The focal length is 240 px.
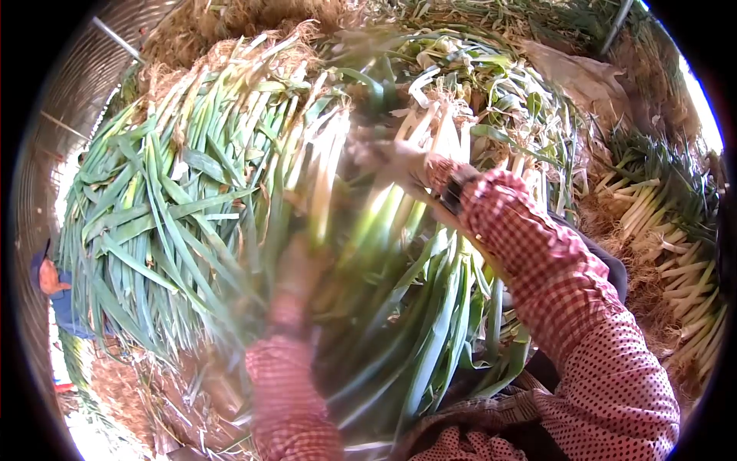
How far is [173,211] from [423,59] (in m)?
0.833

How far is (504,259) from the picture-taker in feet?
0.819

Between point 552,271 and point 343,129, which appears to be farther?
point 343,129

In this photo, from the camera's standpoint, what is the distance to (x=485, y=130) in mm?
428

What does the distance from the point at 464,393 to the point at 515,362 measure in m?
0.107

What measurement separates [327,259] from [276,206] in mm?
166

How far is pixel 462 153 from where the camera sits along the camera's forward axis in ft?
1.432

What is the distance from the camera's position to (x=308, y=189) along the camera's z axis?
500 millimetres

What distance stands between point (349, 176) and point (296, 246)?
1.137 ft

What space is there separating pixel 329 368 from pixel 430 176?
339 mm

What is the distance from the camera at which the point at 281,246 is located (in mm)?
438

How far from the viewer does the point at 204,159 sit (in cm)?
37.0

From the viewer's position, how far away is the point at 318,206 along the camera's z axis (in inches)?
17.11

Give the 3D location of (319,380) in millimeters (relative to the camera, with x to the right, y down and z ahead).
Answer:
(-99, 234, 353)

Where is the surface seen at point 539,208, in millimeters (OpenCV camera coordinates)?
(186, -42, 221)

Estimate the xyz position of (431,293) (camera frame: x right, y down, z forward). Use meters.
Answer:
(0.084, 0.075, 0.353)

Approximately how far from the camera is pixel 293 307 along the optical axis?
12.87 inches

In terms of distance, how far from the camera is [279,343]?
286mm

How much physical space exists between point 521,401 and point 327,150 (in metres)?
0.567

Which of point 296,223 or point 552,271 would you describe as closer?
point 552,271
